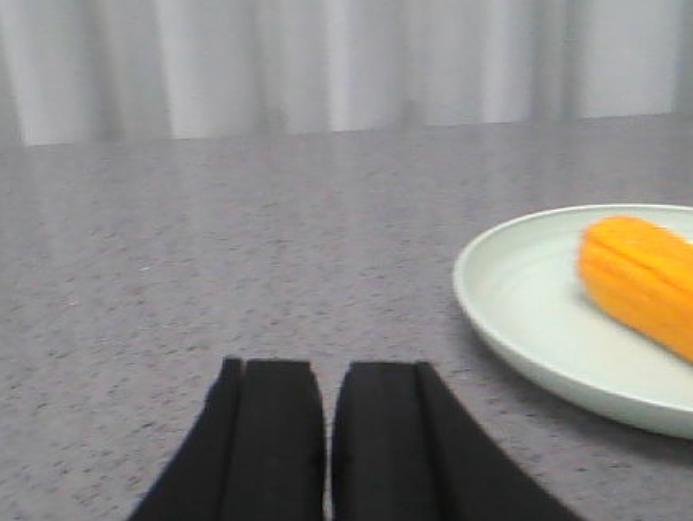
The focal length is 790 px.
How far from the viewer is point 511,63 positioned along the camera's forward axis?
69.8 cm

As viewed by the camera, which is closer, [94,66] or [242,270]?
[242,270]

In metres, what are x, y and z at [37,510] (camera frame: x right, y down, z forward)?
(-0.106, 0.086, 0.276)

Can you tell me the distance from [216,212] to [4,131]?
29.6 centimetres

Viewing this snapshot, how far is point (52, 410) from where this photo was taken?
0.331 m

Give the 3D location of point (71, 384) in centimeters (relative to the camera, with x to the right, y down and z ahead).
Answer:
(-12.1, 5.4, 34.9)

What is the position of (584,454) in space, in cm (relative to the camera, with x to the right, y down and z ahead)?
(8.6, 7.0, 29.1)

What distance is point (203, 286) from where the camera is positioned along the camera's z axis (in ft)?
1.430

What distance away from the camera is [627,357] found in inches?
13.38

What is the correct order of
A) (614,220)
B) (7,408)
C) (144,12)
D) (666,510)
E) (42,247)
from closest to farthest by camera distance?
(666,510)
(7,408)
(614,220)
(42,247)
(144,12)

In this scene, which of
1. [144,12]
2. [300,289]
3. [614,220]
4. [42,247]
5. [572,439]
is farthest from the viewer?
[144,12]

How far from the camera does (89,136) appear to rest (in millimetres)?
718

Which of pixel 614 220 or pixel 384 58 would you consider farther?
pixel 384 58

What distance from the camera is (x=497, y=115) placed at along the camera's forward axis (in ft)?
2.356

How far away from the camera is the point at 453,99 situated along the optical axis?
72.4cm

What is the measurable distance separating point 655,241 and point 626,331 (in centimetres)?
4.2

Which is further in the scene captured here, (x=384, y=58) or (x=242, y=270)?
(x=384, y=58)

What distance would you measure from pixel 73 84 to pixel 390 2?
0.290 m

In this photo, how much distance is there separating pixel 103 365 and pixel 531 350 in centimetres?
19.2

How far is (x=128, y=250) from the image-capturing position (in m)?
0.486

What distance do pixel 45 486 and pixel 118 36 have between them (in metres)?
0.499

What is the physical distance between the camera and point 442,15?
0.693m

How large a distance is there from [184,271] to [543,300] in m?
0.201
